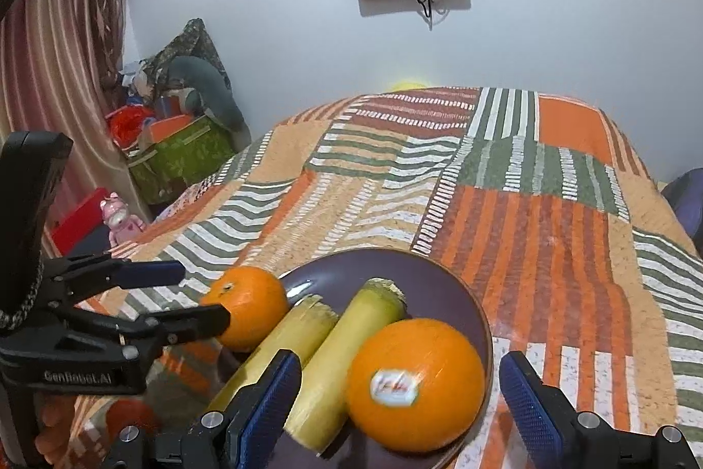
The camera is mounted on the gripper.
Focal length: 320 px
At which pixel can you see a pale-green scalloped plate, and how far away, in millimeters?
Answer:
I don't see the pale-green scalloped plate anywhere in the frame.
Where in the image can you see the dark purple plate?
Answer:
column 408, row 270
